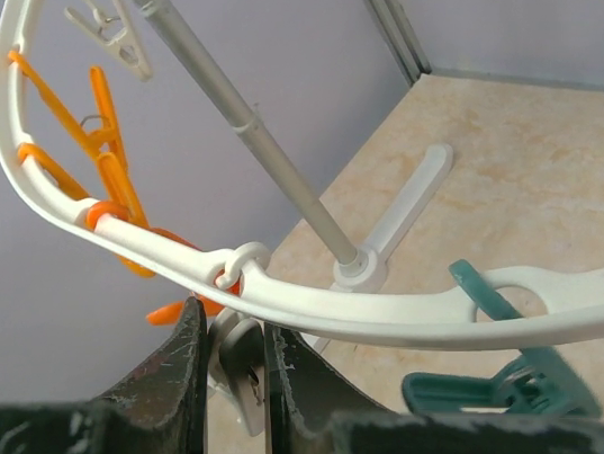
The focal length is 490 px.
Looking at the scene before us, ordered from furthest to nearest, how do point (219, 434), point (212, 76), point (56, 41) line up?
point (56, 41) → point (212, 76) → point (219, 434)

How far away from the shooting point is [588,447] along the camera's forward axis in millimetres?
34

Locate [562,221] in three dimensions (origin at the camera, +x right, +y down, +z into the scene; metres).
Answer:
(0.253, -0.005, 0.498)

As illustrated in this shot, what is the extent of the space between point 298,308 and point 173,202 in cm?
54.8

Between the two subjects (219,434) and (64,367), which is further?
(64,367)

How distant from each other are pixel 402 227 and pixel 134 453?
566mm

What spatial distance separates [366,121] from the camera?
781 mm

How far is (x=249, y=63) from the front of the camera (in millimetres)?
638

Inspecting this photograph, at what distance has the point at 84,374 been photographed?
2.130 feet

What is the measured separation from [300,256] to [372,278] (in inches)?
5.46

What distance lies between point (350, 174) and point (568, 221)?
0.963 feet

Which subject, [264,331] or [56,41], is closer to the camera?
[264,331]

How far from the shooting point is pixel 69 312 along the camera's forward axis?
60.7 centimetres

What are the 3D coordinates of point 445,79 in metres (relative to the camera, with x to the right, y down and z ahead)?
(0.203, -0.210, 0.719)

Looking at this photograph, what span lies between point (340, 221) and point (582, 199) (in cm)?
27.6

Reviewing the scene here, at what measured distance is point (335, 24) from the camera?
69.3 cm

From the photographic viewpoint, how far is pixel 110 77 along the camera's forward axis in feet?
1.784

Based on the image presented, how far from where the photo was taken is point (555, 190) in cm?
52.3

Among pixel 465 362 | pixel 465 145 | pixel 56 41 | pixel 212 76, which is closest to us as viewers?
pixel 212 76

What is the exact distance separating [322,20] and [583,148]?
36.2cm

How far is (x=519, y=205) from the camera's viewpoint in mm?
534

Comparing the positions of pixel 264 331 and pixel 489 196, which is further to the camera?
pixel 489 196

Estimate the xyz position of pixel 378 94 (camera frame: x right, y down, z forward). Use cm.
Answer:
(11.7, -20.6, 77.7)
